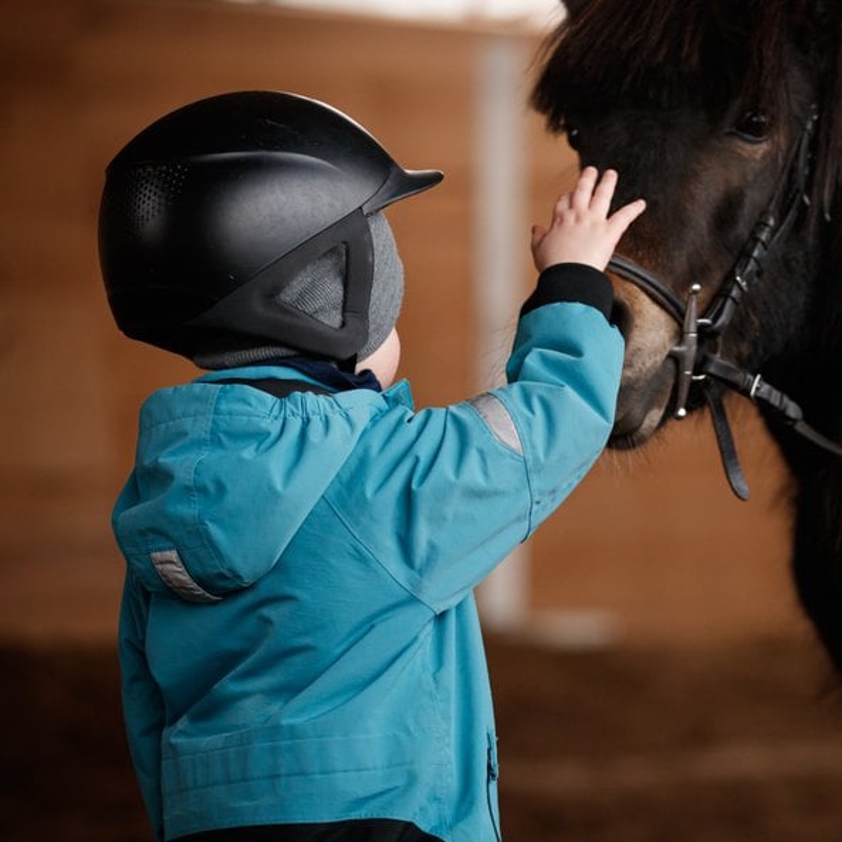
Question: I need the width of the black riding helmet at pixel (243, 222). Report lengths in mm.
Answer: roughly 200 mm

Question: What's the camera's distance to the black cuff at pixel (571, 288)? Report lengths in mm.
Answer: Looks like 1507 mm.

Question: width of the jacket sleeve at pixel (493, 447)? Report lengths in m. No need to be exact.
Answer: Maybe 0.11 m.

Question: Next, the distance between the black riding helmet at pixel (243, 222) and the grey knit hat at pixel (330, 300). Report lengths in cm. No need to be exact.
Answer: Close to 9 cm.

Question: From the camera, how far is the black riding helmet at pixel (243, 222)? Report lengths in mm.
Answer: I'd estimate 1433 mm.

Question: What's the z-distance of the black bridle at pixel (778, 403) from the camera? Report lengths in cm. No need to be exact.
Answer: Its depth is about 179 cm.

